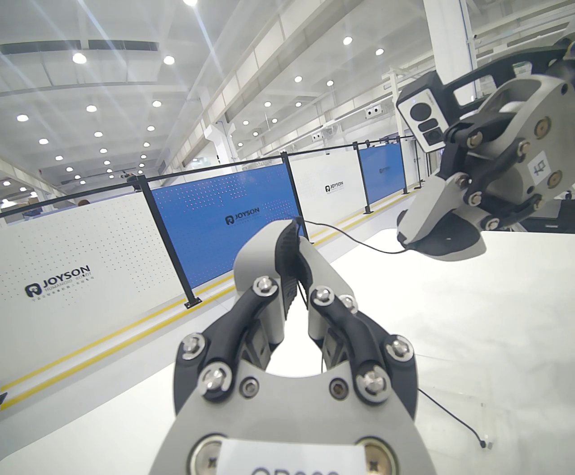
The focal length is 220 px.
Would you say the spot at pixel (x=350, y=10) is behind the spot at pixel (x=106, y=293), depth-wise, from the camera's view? yes
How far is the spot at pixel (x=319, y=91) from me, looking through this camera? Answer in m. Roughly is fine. about 5.2 meters
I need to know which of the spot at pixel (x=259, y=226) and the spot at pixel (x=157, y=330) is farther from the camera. the spot at pixel (x=259, y=226)
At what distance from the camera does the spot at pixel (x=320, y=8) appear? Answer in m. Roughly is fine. about 3.6 meters
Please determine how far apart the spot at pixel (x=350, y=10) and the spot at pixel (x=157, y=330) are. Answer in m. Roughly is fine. about 6.1 meters
